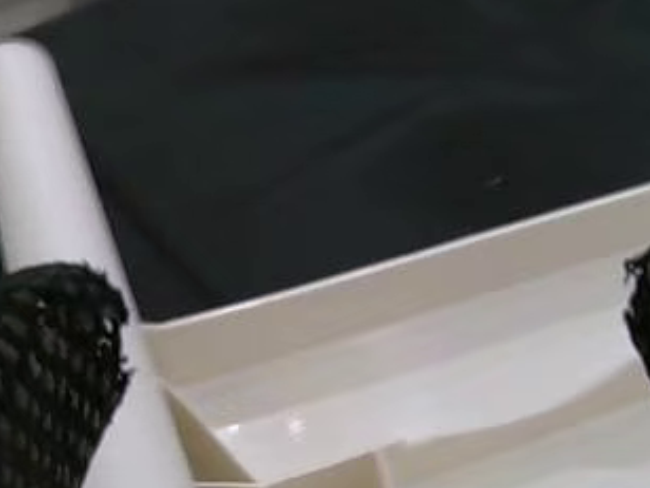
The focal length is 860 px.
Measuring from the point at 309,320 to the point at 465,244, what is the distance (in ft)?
0.15

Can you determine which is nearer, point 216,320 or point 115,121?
point 216,320

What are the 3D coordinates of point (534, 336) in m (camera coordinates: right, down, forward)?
(0.056, 0.025, 0.227)

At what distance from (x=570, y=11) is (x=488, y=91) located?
61 millimetres

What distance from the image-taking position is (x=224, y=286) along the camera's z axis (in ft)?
0.85

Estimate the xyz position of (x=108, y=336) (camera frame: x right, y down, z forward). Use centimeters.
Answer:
(-2.5, 1.1, 9.7)

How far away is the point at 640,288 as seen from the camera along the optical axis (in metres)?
0.10

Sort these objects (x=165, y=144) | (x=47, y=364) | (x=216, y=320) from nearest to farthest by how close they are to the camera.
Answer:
(x=47, y=364)
(x=216, y=320)
(x=165, y=144)

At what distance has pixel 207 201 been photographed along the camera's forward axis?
0.933ft

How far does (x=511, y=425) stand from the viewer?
213 millimetres

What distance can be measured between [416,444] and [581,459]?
0.04m

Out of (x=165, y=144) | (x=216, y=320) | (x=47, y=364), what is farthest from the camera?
(x=165, y=144)

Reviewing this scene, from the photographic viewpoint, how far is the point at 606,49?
1.074 feet

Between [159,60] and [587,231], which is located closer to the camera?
[587,231]

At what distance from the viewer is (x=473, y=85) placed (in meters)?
0.32

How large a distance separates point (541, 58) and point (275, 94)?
10.4 cm

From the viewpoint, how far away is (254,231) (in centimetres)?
27.5

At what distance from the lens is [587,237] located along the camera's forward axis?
0.24 m

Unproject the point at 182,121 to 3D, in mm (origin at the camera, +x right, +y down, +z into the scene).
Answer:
(-52, -46, 309)

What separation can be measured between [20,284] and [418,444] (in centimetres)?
14.1

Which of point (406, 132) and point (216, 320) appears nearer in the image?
point (216, 320)

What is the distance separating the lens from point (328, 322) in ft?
0.73

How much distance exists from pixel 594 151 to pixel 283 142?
0.356ft
